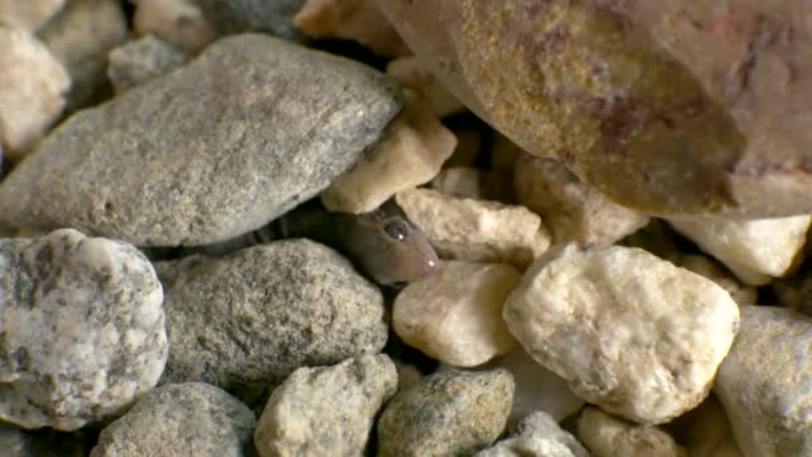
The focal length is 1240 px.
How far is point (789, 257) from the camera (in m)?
0.082
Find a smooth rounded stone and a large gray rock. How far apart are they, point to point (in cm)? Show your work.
Smooth rounded stone: pixel (624, 328), depth ≈ 7.7 cm
Large gray rock: pixel (266, 314), depth ≈ 8.2 cm
Difference across the image ≈ 2.3 cm
Depth difference = 8.2 − 7.7 = 0.5 cm
Straight-line distance = √(difference across the image² + depth difference²) = √(2.3² + 0.5²) = 2.4 cm
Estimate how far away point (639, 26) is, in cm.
7.3
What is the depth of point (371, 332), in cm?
8.3
